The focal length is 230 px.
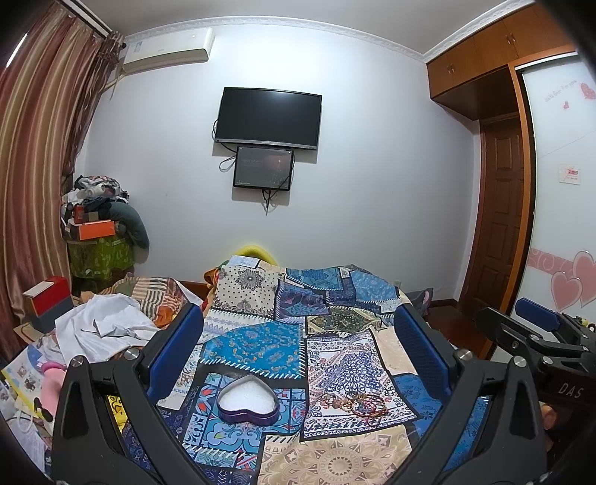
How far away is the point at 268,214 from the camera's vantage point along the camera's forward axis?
165.4 cm

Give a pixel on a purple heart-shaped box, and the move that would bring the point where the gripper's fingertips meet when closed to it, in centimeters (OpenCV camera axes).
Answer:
[248,405], offset (-8.2, 23.2, 16.5)

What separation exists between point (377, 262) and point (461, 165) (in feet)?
4.392

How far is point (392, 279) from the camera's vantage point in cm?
189.1

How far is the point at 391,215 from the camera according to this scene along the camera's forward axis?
176.7cm

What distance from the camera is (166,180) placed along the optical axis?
1.500 m

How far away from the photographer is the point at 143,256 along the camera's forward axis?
5.173 ft

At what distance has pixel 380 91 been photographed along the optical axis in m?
1.556

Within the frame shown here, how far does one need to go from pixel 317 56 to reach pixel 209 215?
156.4 centimetres

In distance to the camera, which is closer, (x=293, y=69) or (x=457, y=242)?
(x=293, y=69)

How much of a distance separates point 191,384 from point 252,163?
1.408m

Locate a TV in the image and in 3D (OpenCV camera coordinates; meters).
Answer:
(268, 117), at (-0.212, -0.870, 1.446)

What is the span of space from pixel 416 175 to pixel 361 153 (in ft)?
1.803

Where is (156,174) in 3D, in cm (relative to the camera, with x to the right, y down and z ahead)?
(-110.1, -51.5, 147.6)

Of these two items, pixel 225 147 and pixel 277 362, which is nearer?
pixel 277 362

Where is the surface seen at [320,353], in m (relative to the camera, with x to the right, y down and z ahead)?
(0.050, 0.260, 0.480)

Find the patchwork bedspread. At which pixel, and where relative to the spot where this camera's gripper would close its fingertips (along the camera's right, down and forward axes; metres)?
(261, 347), offset (-0.085, 0.208, 0.347)

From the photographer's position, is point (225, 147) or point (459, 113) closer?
point (225, 147)

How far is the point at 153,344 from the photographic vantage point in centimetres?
7.3

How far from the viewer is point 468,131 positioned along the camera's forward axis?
171.6 cm
